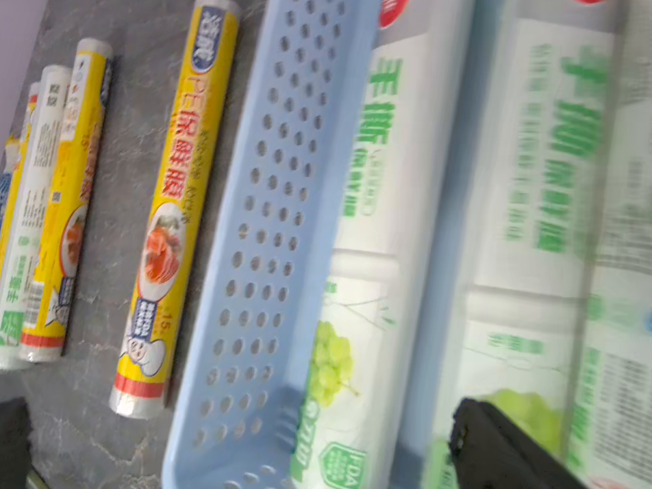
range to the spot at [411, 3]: 24.3 cm
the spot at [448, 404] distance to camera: 21.5 cm
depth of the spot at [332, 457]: 23.8 cm
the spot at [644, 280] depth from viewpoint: 18.7 cm
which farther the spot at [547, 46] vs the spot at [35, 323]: the spot at [35, 323]
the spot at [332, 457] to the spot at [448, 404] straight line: 6.2 cm
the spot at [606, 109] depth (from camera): 20.7 cm
